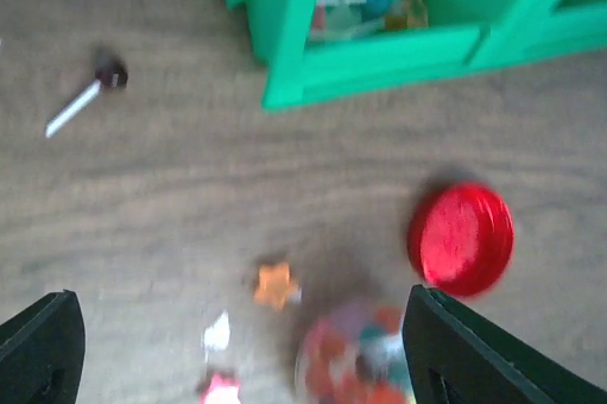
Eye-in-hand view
<question>Could you check whether the pink star candy is right or left of the gripper in this image?</question>
<answer>left</answer>
<question>Quick question: up or down in the image to get the gripper away from the pink star candy?</question>
<answer>up</answer>
